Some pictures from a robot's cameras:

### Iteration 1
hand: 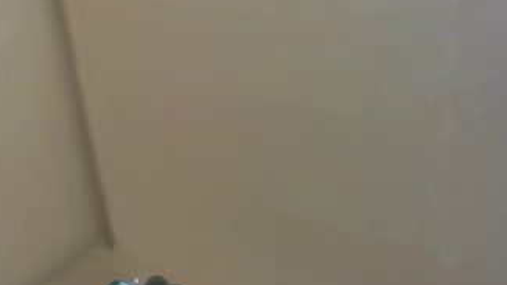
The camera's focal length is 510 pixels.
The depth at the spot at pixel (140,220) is 105 centimetres.
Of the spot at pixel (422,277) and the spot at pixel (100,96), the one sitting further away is the spot at pixel (100,96).

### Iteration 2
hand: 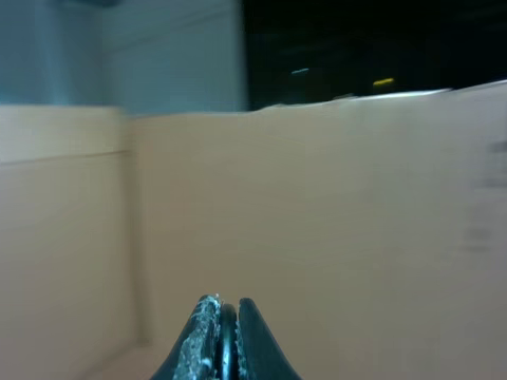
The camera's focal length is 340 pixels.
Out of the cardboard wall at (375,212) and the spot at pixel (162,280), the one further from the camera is the spot at pixel (162,280).
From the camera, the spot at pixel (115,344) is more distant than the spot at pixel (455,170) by 60 centimetres.
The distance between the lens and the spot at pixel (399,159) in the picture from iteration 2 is 57 centimetres.

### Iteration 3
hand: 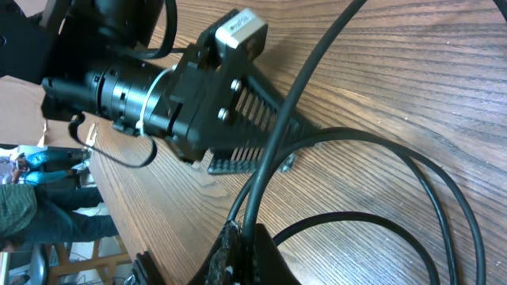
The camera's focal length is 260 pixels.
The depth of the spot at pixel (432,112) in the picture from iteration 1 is 59 centimetres.
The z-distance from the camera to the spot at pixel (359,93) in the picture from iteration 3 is 22 centimetres.
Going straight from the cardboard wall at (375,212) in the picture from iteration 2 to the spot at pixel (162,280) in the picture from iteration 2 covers 70 centimetres.
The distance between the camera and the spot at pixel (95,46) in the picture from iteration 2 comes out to 408 centimetres.
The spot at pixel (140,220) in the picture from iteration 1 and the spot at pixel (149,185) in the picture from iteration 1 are 11 centimetres apart.
